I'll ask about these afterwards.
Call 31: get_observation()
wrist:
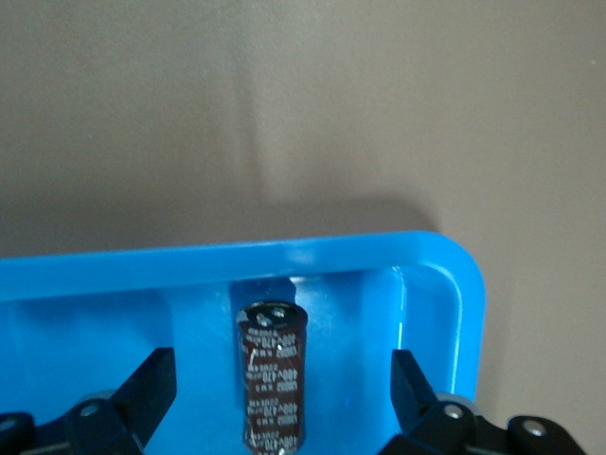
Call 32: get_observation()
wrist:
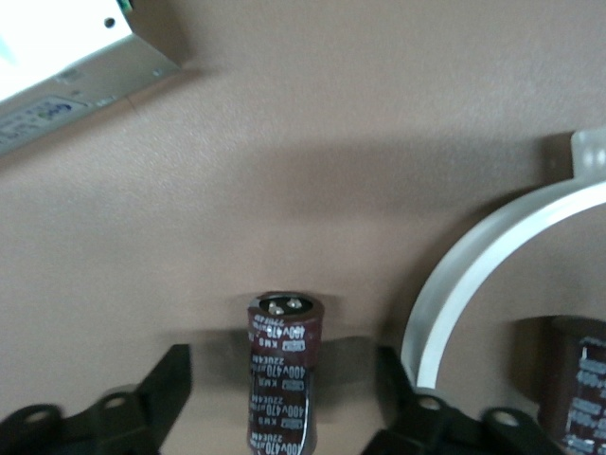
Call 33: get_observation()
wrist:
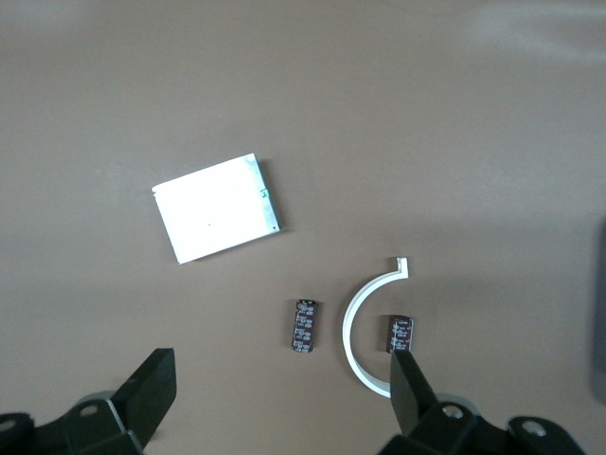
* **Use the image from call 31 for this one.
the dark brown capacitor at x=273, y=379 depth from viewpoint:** 15 cm
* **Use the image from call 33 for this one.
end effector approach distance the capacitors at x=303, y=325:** 29 cm
